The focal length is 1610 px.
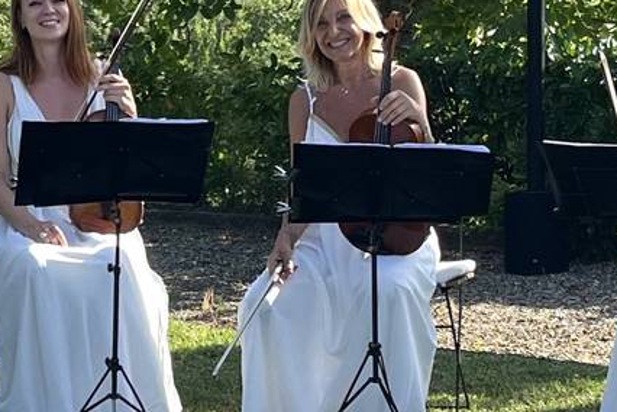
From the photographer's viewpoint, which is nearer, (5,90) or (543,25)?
(5,90)

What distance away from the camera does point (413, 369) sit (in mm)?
6546

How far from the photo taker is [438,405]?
23.6ft

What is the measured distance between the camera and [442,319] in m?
9.51

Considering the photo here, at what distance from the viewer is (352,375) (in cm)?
663

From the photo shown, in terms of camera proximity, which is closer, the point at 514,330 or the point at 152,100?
the point at 514,330

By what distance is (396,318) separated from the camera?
21.5ft

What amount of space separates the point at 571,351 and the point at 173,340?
2156 mm

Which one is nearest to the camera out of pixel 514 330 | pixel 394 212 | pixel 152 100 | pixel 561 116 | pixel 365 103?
pixel 394 212

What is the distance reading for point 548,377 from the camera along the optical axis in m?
7.80

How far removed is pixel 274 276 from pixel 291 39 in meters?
28.7

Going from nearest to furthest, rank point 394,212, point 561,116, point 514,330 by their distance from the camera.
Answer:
point 394,212
point 514,330
point 561,116

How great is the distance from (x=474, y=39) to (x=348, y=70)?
591 cm

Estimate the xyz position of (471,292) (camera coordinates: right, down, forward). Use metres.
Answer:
(1.08, 0.57, 10.70)

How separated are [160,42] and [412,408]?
20.7 feet

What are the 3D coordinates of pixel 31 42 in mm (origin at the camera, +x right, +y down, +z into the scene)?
(-1216, -714, 7054)

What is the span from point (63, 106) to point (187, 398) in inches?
56.9

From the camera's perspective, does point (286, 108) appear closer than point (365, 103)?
No

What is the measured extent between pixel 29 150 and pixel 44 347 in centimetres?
106

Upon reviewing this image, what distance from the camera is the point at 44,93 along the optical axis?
7028 millimetres

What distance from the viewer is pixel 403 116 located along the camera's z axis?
628 centimetres

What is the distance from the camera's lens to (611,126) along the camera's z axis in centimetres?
1173

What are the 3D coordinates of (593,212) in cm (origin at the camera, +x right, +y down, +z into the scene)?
(96, 2, 544)
